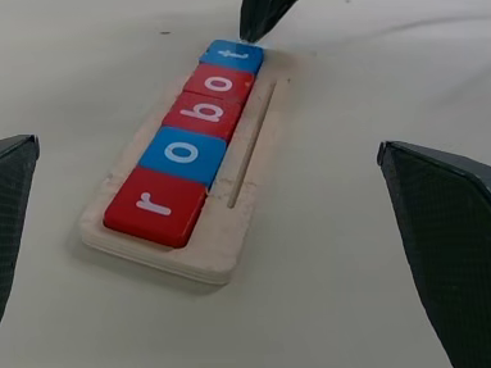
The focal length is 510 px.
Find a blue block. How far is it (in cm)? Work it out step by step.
Location: (178, 153)
Edge pixels: (151, 143), (220, 164)
Apparent size = sqrt((220 - 151)^2 + (164 - 143)^2) = 72 px
Real size ≈ 3.2 cm
Depth = focal length * real size / apparent size = 510 * 3.2 / 72 = 22.7 cm
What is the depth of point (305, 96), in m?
0.287
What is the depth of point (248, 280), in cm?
18.5
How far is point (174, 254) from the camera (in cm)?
18.4
